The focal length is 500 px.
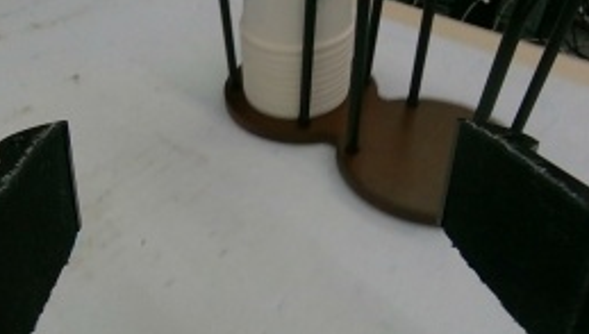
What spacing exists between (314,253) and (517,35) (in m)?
0.131

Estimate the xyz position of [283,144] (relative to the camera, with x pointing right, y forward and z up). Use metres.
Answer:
(-0.008, 0.321, 0.015)

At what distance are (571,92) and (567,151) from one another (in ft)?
0.230

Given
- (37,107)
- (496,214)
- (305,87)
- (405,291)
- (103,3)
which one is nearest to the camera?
(496,214)

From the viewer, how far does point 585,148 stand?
0.322 metres

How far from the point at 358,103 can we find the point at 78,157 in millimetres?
180

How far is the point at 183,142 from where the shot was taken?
1.054 ft

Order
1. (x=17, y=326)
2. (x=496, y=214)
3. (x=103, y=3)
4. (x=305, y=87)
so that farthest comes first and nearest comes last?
1. (x=103, y=3)
2. (x=305, y=87)
3. (x=496, y=214)
4. (x=17, y=326)

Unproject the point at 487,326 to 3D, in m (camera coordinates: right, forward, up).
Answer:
(0.083, 0.229, -0.070)

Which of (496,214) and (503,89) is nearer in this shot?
(496,214)

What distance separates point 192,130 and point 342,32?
0.115 metres

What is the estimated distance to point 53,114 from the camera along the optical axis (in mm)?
344

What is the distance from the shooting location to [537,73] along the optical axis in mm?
221

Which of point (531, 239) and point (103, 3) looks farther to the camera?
point (103, 3)

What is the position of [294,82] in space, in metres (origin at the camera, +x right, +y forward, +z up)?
(-0.001, 0.305, 0.051)

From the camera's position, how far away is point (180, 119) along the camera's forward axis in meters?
0.340

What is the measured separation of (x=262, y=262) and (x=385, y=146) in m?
0.106

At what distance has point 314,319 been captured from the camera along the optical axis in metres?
0.228

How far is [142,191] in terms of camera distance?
287 mm

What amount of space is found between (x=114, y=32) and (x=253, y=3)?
21.1 centimetres

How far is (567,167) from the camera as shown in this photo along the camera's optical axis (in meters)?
0.309

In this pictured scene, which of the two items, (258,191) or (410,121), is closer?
(258,191)

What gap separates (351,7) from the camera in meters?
0.299
